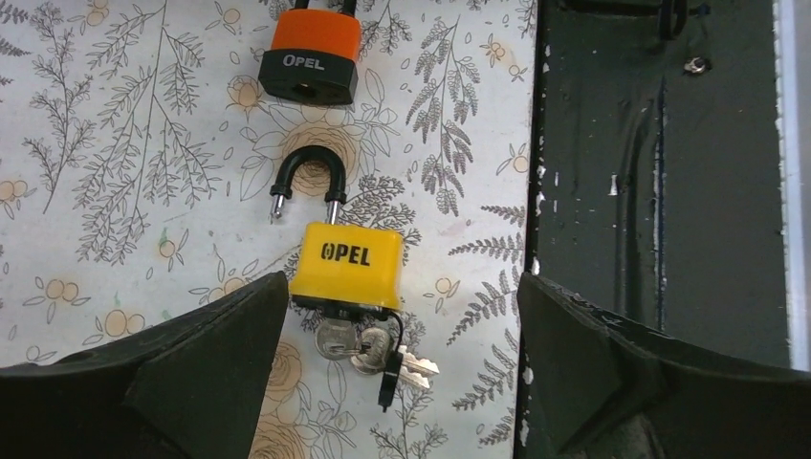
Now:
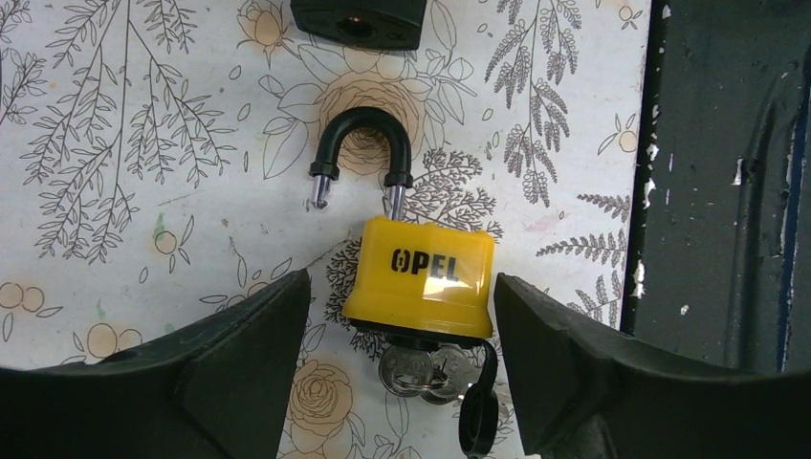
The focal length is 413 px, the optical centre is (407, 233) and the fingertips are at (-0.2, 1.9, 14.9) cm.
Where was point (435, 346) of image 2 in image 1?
[357, 318]
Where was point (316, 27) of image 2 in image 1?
[278, 92]
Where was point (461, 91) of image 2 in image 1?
[388, 132]
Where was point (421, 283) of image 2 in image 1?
[341, 267]
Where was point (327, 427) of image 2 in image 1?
[281, 394]
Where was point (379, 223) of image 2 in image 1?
[314, 225]
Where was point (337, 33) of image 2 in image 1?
[293, 95]
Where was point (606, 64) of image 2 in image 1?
[500, 107]
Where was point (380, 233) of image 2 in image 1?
[313, 232]
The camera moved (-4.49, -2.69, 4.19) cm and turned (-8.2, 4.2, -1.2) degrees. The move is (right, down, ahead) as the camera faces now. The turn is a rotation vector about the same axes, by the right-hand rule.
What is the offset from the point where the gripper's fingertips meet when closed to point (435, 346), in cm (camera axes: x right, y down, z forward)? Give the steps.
Match in image 1: (357, 318)
Lens distortion: small
With the camera's turn undone = (357, 318) rotated by (8.2, -4.2, 1.2) degrees = (326, 257)
Shift in x = 326 − 435 = -109 px
Pixels from centre = 326 − 407 = -81 px
Depth = (focal length × move right − pixels from centre × move ahead) ÷ shift = (413 × (-4.49) − (-81) × 4.19) ÷ (-109) = (-1854.37 − (-339.39)) ÷ (-109) = -1514.98 ÷ (-109) = 13.9 cm
Right of the camera = (x − centre x) × depth ÷ focal length = (435 − 407) × 13.9 ÷ 413 = 0.9 cm
Down from the camera = (y − centre y) × depth ÷ focal length = (346 − 233) × 13.9 ÷ 413 = 3.8 cm
Offset = (right, down, depth) − fingertips = (0.9, 3.8, 13.9) − (-0.2, 1.9, 14.9) = (1.1, 1.9, -1.0) cm
Between the fingers? yes
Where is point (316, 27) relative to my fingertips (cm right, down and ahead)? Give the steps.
Match in image 1: (278, 92)
Lens distortion: small
With the camera's turn undone = (278, 92) rotated by (8.2, -4.2, 1.2) degrees = (238, 14)
Shift in x = 238 − 316 = -78 px
Pixels from centre = 238 − 407 = -169 px
Depth = (focal length × move right − pixels from centre × move ahead) ÷ shift = (413 × (-4.49) − (-169) × 4.19) ÷ (-78) = (-1854.37 − (-708.11)) ÷ (-78) = -1146.26 ÷ (-78) = 14.7 cm
Right of the camera = (x − centre x) × depth ÷ focal length = (316 − 407) × 14.7 ÷ 413 = -3.2 cm
Down from the camera = (y − centre y) × depth ÷ focal length = (27 − 233) × 14.7 ÷ 413 = -7.3 cm
Offset = (right, down, depth) − fingertips = (-3.2, -7.3, 14.7) − (-0.2, 1.9, 14.9) = (-3.0, -9.2, -0.2) cm
Between the fingers? no
